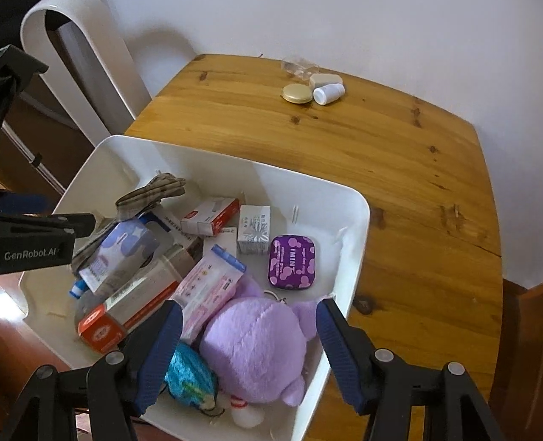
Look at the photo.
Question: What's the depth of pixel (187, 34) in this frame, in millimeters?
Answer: ~493 mm

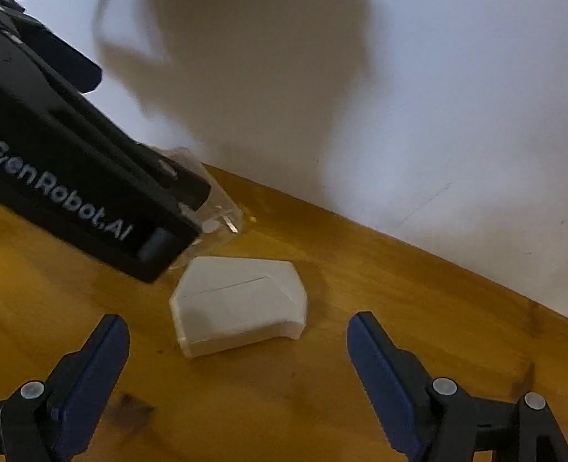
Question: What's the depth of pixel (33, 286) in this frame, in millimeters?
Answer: ~162 mm

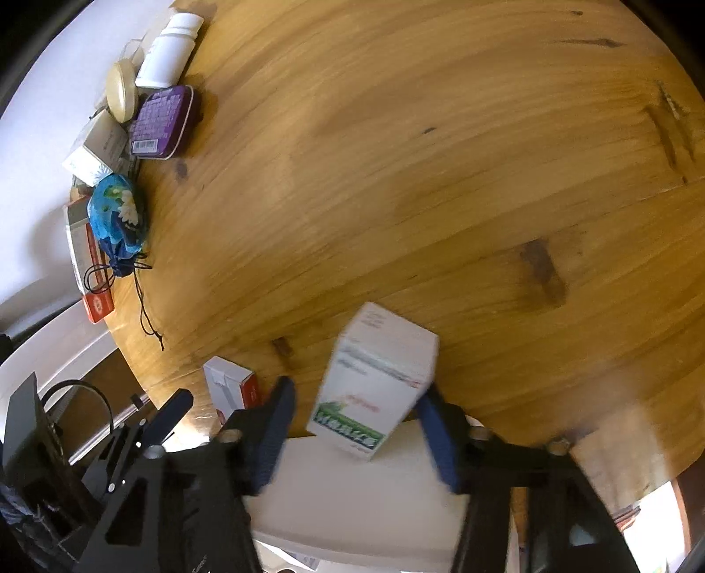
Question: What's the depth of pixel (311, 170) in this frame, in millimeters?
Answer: ~114 mm

